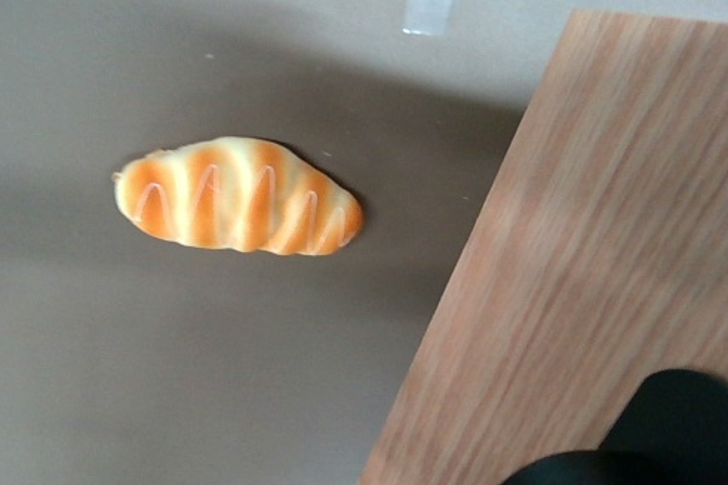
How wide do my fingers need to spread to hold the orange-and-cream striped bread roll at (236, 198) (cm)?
5.8
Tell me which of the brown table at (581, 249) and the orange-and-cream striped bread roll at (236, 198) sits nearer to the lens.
brown table
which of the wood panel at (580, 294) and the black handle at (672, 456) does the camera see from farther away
wood panel
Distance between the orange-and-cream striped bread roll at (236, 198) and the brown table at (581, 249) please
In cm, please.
19.6
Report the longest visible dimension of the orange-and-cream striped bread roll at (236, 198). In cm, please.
13.5
